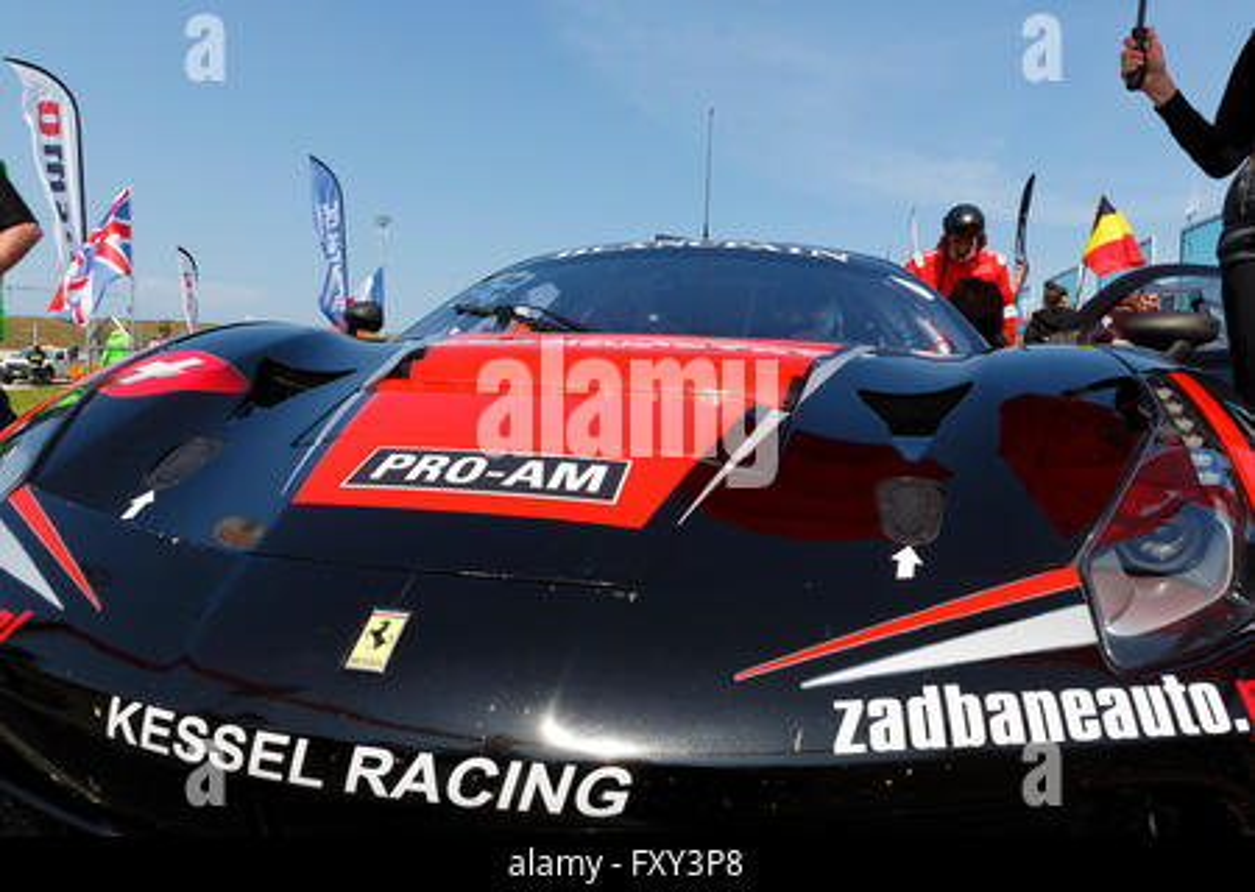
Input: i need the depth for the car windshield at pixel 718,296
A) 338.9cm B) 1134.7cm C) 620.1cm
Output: A
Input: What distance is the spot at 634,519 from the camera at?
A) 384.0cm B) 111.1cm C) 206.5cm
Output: C
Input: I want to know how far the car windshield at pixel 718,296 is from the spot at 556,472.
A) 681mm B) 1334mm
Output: B
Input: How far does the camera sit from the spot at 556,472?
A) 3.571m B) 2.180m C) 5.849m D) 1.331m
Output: B
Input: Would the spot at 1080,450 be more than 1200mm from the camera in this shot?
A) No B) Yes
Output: B
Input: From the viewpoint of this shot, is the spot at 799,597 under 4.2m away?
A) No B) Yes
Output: B
